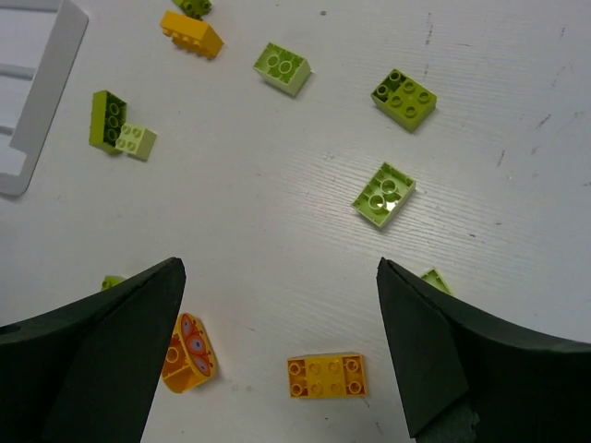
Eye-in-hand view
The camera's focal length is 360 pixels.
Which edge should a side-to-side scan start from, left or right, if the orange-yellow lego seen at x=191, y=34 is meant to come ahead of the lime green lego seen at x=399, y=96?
Left.

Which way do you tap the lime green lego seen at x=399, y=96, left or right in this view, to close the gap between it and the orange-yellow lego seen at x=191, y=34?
Left.

